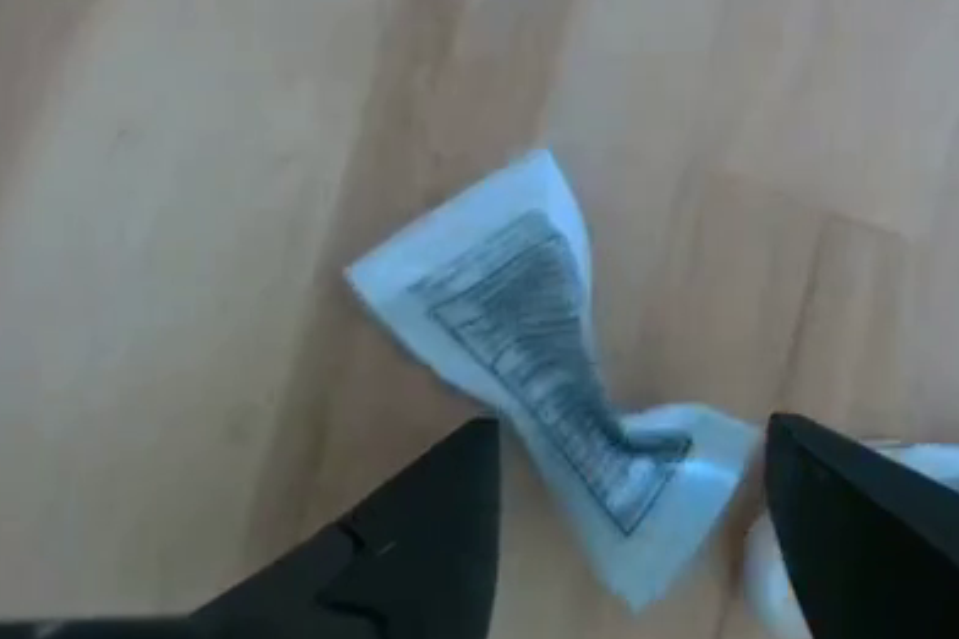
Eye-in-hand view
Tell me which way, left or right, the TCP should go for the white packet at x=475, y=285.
left
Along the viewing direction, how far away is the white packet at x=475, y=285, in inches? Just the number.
4.3
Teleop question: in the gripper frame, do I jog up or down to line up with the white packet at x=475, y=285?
up
